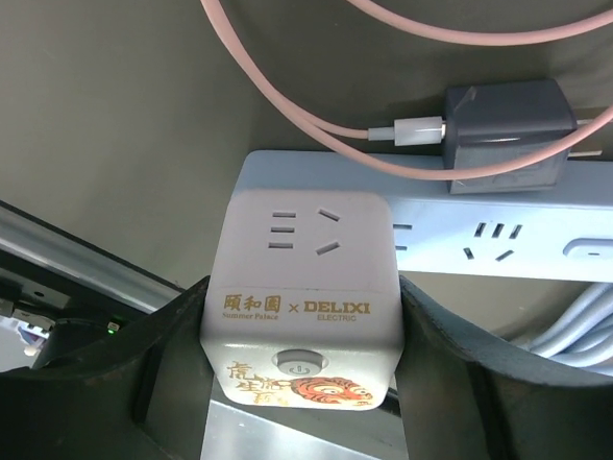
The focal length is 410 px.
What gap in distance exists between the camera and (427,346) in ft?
0.309

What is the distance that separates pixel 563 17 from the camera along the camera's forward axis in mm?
116

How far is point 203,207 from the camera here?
0.198 meters

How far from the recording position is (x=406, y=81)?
0.445ft

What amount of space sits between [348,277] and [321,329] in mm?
16

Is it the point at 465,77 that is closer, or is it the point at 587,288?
the point at 465,77

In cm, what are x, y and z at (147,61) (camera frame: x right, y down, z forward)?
(-5.5, -5.9, 14.0)

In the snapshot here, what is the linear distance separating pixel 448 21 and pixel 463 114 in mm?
27

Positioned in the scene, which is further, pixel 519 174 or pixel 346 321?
pixel 519 174

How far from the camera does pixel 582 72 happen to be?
127 millimetres

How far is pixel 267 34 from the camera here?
0.128 m

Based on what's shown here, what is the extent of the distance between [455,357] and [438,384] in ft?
0.046

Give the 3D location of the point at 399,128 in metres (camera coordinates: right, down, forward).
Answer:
(0.032, -0.035, 0.141)

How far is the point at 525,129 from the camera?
11.8 centimetres

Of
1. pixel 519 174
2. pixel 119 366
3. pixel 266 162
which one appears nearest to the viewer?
pixel 119 366

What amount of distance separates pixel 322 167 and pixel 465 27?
0.063 m

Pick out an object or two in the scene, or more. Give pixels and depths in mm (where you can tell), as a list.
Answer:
- pale blue power strip [505,236]: 151 mm
- white cube plug [301,293]: 109 mm
- dark blue charger [505,137]: 119 mm
- pink cable [283,103]

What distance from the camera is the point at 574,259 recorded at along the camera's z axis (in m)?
0.157
